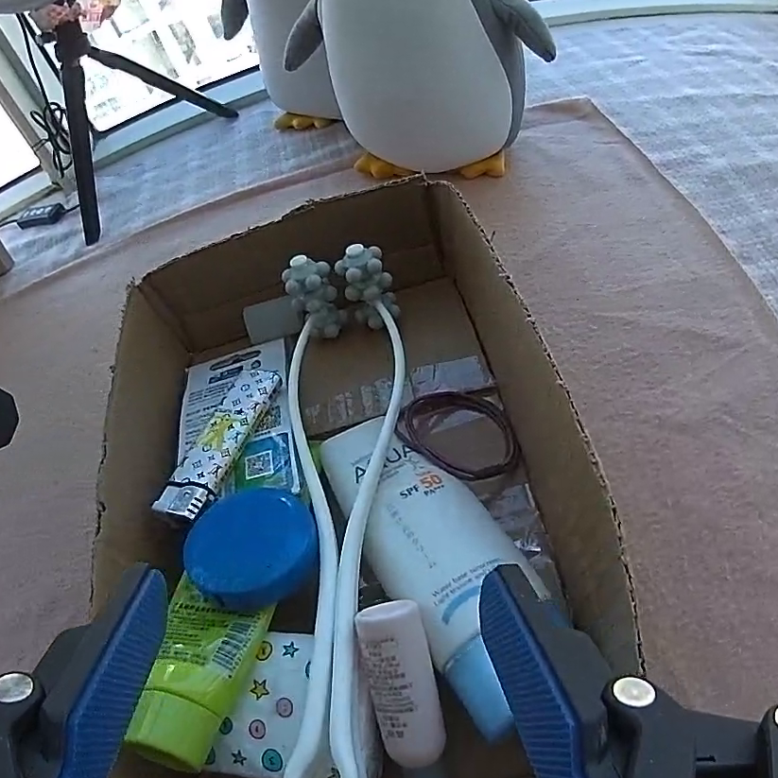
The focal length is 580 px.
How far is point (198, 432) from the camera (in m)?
0.270
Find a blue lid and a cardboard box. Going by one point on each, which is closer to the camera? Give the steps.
Blue lid: at (251, 548), depth: about 20.1 cm
Cardboard box: at (461, 309), depth: about 28.6 cm
Comparison: 20.1 < 28.6
Closer to the camera: blue lid
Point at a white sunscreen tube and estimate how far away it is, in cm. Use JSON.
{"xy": [393, 642], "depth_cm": 16.6}
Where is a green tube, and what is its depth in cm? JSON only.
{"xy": [204, 664], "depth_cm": 17.7}
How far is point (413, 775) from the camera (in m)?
0.163
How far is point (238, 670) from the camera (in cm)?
18.0
